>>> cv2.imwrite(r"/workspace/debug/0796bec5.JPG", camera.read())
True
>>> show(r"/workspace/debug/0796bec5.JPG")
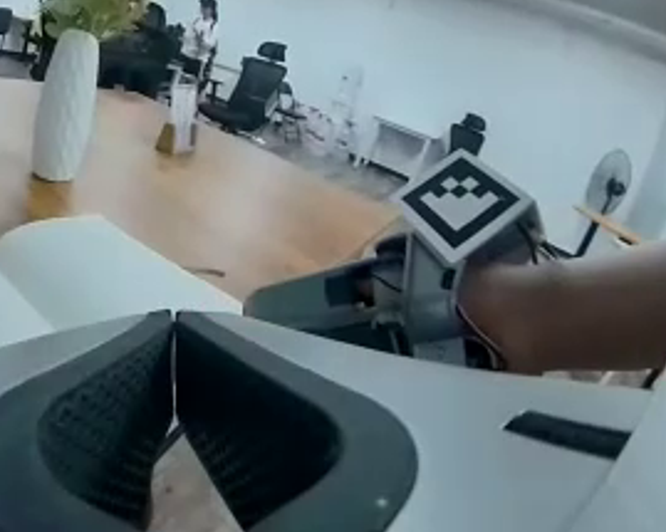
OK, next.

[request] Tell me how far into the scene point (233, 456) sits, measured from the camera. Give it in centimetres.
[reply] 9.9 cm.
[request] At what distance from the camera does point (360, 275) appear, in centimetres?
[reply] 26.2 cm.
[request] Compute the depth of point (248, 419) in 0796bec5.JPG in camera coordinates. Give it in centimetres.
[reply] 9.2 cm.
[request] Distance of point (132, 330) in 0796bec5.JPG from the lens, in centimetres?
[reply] 9.4 cm.
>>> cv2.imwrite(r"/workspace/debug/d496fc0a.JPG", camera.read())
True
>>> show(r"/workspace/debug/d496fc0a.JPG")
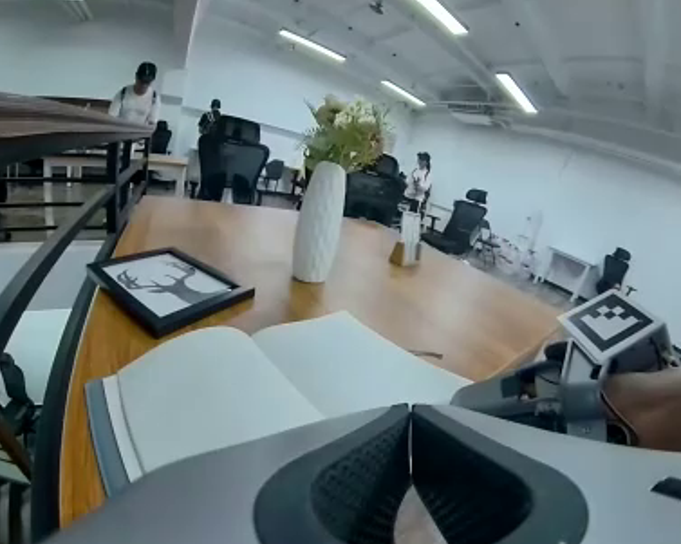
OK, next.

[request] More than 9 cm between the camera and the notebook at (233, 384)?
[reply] Yes.
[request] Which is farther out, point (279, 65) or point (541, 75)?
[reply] Point (279, 65).
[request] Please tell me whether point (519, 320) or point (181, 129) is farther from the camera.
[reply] Point (181, 129).
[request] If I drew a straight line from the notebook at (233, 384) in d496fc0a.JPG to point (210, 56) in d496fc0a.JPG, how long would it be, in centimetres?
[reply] 578.7 cm.
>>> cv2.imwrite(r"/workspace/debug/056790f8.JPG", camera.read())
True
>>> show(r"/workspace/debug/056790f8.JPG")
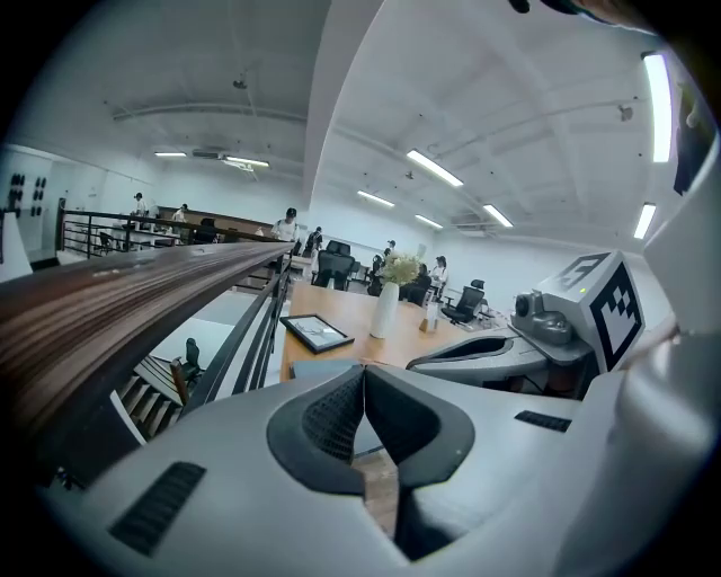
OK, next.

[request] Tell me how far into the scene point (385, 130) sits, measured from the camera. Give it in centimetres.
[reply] 259.1 cm.
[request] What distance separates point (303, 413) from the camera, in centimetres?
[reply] 5.7 cm.
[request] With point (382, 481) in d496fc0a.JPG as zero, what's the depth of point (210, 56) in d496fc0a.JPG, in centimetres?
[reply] 391.7 cm.
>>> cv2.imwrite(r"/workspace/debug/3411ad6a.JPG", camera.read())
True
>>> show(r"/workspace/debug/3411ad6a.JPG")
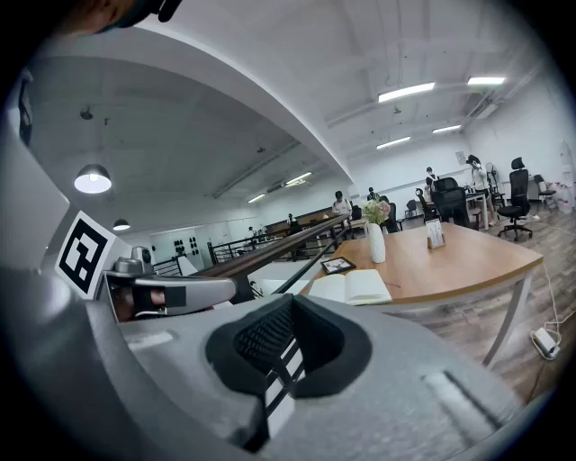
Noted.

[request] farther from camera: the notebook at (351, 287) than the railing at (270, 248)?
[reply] No.
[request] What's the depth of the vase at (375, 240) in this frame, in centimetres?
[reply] 61.8 cm.
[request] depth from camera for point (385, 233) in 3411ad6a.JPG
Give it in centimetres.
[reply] 209.1 cm.
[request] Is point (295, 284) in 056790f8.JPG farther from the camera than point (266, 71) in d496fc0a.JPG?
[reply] No.
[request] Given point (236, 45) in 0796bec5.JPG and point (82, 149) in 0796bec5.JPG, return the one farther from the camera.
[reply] Point (236, 45) in 0796bec5.JPG.
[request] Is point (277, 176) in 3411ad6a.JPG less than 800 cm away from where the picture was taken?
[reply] Yes.
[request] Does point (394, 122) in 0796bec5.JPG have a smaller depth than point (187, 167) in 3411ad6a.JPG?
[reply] No.
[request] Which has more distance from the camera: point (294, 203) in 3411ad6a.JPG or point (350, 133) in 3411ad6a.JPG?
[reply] Point (294, 203) in 3411ad6a.JPG.
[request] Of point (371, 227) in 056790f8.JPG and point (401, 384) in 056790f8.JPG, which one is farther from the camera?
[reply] Point (371, 227) in 056790f8.JPG.
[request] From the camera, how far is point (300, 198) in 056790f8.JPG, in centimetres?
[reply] 482.3 cm.
